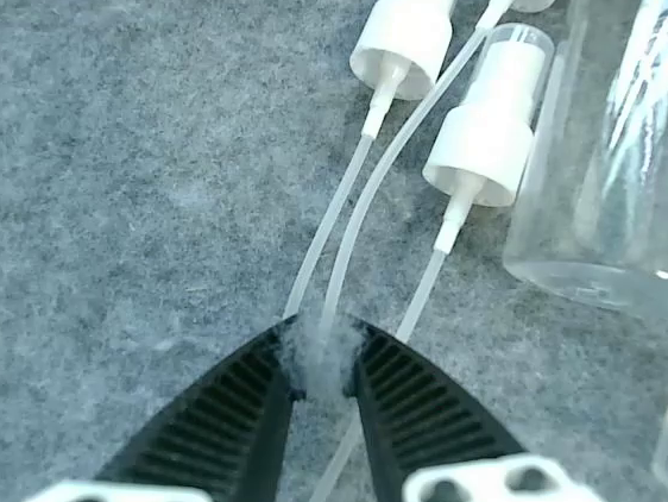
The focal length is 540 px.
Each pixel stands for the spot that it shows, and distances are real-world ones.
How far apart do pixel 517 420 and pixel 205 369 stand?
0.266 ft

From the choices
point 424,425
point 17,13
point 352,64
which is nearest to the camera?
point 424,425

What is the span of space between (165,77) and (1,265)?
0.242ft

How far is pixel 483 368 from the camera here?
0.14 m

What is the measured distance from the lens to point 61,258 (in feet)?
0.51

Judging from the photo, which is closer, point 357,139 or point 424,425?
point 424,425

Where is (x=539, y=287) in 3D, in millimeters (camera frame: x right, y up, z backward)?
(52, -9, -136)

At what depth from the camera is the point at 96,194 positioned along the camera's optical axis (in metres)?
0.16

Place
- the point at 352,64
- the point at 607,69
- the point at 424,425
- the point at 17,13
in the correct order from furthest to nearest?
the point at 17,13 > the point at 352,64 > the point at 607,69 > the point at 424,425

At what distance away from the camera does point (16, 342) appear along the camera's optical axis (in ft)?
0.51

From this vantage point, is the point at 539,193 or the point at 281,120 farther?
the point at 281,120

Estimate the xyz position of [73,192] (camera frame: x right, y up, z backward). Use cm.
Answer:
(-7.7, 1.7, -16.0)

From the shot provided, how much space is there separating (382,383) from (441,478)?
0.03 meters

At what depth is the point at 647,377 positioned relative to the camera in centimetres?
13.0

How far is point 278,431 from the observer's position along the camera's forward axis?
0.11 metres

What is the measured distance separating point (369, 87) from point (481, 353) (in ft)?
0.26

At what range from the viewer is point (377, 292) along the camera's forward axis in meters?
0.14

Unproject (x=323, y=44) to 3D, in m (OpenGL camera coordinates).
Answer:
(-0.003, 0.060, -0.157)

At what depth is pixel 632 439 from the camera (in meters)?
0.13

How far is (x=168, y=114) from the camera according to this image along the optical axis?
6.29 inches

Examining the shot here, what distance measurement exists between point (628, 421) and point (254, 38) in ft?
0.47

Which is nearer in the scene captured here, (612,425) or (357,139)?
(612,425)
